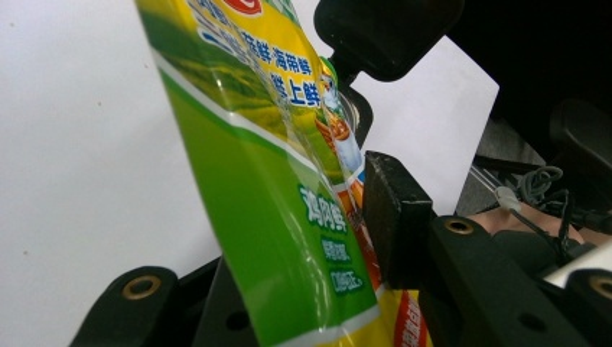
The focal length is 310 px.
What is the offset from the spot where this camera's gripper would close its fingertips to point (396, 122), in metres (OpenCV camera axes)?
(0.089, -0.058, 0.231)

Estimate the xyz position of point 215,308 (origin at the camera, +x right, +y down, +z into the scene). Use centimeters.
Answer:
(-1.6, 2.4, 5.5)

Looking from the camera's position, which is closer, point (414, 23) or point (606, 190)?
point (414, 23)

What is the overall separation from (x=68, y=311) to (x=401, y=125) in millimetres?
323

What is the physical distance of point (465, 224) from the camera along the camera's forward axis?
75 millimetres

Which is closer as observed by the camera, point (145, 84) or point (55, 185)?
point (55, 185)

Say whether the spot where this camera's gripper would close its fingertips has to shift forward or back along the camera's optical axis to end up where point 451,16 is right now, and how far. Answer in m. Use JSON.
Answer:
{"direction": "forward", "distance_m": 0.064}

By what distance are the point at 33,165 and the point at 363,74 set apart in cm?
30.1

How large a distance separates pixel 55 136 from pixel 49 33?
0.086m

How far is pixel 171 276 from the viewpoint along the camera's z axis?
63 millimetres

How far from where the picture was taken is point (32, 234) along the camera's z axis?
7.36 inches

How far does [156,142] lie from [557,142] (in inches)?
16.30

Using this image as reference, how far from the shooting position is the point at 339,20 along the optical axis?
0.202 m

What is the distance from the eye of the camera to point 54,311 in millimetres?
179

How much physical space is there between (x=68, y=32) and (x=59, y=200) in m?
0.134

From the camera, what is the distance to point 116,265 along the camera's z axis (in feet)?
0.650

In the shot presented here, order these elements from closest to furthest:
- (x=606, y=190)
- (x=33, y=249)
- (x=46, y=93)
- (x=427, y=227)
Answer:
(x=427, y=227) < (x=33, y=249) < (x=46, y=93) < (x=606, y=190)

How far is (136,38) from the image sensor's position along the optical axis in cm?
25.9

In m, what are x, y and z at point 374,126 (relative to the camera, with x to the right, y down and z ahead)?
(0.072, -0.049, 0.328)

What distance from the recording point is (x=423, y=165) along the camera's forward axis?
336mm

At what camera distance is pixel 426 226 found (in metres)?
0.078

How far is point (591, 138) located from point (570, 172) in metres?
0.047

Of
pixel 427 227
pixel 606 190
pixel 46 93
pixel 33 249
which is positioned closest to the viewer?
pixel 427 227

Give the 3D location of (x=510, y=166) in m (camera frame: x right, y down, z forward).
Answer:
(0.883, -0.029, 1.346)

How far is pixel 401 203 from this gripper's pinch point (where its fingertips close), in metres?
0.038

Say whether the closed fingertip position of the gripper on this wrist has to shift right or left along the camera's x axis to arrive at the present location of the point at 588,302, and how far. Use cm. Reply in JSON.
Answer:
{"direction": "right", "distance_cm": 4.2}
